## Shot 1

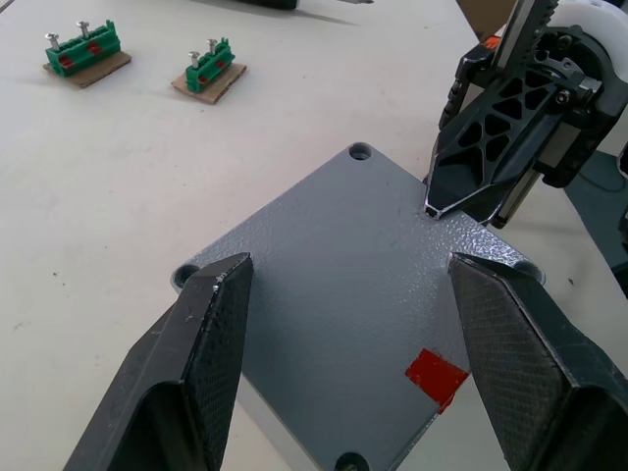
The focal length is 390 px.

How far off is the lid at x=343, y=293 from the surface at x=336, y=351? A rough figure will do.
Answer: Going straight from the surface at x=336, y=351 to the lid at x=343, y=293 covers 16 mm.
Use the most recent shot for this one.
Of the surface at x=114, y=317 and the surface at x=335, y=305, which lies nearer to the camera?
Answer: Comparing how far the surface at x=114, y=317 and the surface at x=335, y=305 are from the camera, the nearer is the surface at x=335, y=305.
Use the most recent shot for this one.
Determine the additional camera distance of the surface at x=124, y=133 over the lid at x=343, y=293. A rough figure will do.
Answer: The surface at x=124, y=133 sits deeper in the scene than the lid at x=343, y=293, by 114 mm.
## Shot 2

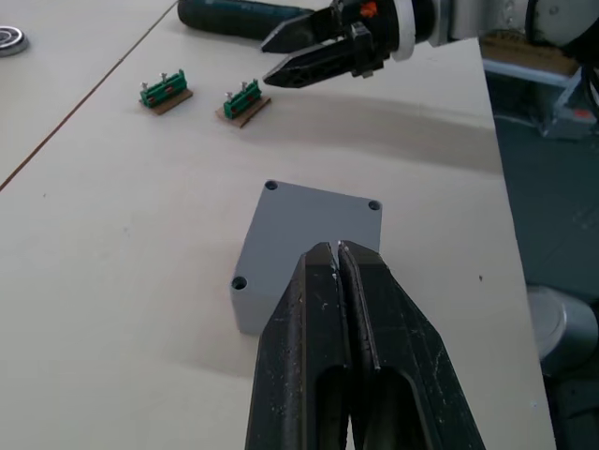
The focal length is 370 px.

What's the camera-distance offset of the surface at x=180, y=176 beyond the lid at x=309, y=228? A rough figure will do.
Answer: Relative to the camera, the surface at x=180, y=176 is deeper than the lid at x=309, y=228 by 97 mm.
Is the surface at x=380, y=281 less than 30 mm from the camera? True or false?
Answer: false
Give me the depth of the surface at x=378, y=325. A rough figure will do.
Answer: From where the picture was taken, the surface at x=378, y=325 is about 63 mm away.
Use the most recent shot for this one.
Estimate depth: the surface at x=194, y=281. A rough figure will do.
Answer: The surface at x=194, y=281 appears at a camera distance of 240 mm.
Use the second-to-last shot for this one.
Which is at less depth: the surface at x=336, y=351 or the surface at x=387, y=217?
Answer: In the depth comparison of the surface at x=336, y=351 and the surface at x=387, y=217, the closer one is the surface at x=336, y=351.
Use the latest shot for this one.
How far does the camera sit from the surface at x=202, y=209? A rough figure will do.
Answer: The surface at x=202, y=209 is at a depth of 276 mm.
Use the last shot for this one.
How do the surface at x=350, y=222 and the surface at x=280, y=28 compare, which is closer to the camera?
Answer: Comparing how far the surface at x=350, y=222 and the surface at x=280, y=28 are from the camera, the nearer is the surface at x=350, y=222.
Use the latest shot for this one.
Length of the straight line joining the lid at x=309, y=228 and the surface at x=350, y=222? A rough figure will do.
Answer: The actual distance between the lid at x=309, y=228 and the surface at x=350, y=222 is close to 23 mm.
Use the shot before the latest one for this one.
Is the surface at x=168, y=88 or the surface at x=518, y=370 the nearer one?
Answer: The surface at x=168, y=88 and the surface at x=518, y=370 differ in depth, and the closer of them is the surface at x=518, y=370.
